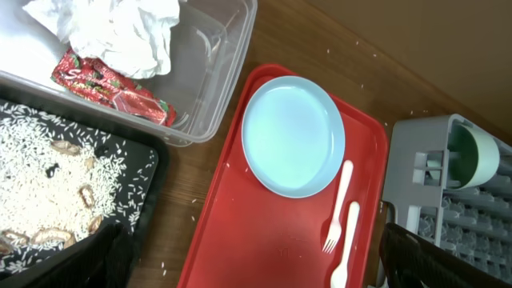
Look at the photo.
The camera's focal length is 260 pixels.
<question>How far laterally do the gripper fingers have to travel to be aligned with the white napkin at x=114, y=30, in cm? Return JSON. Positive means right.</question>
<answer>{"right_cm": -15.5}</answer>
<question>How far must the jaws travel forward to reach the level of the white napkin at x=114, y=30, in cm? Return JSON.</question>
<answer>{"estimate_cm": 23.6}</answer>
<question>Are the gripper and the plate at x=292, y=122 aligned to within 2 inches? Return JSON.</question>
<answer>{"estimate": false}</answer>
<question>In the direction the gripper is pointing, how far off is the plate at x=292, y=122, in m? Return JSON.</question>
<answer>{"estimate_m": 0.313}</answer>
